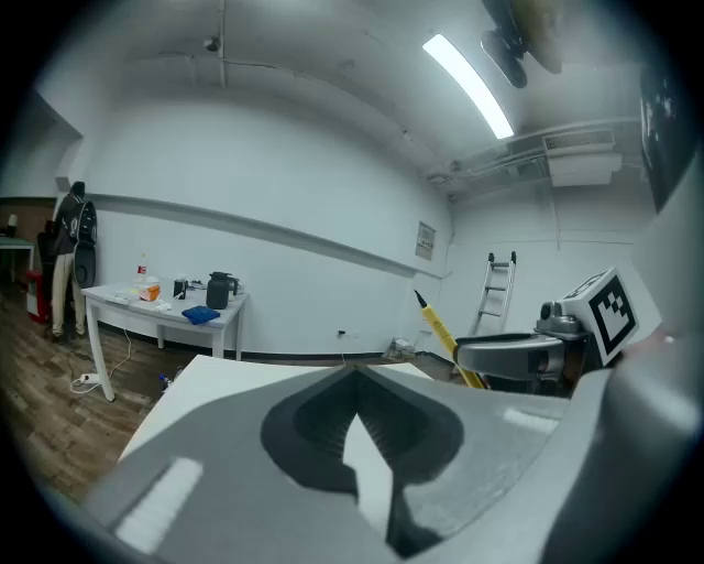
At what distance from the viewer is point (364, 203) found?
189.2 cm

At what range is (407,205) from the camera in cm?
219.9

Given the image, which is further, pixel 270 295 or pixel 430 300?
pixel 430 300

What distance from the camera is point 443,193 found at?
8.523 feet

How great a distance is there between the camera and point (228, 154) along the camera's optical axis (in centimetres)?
116.2

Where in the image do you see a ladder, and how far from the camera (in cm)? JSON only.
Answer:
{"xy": [498, 290], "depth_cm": 182.8}

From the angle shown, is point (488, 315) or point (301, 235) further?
point (488, 315)

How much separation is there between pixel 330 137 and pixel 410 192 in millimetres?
1335

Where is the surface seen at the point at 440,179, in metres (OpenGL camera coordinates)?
(1.403, 1.665, -2.257)

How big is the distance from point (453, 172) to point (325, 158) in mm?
1926

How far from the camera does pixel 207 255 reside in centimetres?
128.7

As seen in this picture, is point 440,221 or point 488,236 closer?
point 488,236

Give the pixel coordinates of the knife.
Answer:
(444,332)

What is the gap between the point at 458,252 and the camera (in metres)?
2.57

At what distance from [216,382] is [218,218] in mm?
1635

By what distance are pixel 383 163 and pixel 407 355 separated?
101.55 inches

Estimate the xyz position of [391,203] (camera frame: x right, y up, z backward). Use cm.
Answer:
(49.7, 104.8, -206.4)

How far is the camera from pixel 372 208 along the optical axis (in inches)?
76.55

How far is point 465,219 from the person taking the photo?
251.5 cm
